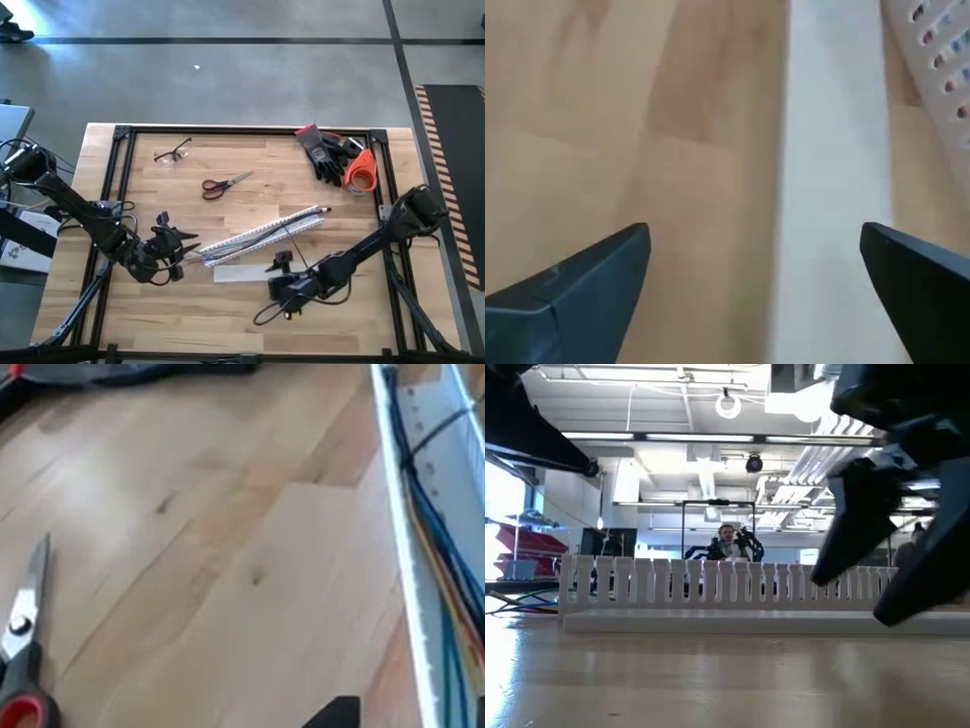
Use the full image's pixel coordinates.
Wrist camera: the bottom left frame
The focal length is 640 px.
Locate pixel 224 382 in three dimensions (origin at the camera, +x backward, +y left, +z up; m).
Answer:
(-0.550, 0.012, 0.132)

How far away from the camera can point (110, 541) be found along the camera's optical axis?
16.11 inches

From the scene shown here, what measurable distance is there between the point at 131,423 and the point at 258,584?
0.234 metres

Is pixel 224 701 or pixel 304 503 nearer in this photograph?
pixel 224 701

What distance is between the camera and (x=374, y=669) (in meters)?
0.279

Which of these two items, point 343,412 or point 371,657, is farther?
point 343,412

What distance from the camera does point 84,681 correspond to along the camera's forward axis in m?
0.320

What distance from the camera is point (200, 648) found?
0.317 meters

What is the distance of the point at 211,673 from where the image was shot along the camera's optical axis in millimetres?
302

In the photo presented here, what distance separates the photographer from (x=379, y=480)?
15.46 inches

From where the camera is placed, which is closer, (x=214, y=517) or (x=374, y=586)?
(x=374, y=586)

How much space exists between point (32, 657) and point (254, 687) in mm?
115

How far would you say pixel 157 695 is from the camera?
301mm

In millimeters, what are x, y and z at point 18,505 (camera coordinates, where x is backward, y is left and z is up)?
(-467, 146, 25)

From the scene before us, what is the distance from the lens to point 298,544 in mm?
362

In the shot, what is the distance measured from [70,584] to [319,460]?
0.172 meters

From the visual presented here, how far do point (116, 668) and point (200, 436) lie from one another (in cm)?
21.7
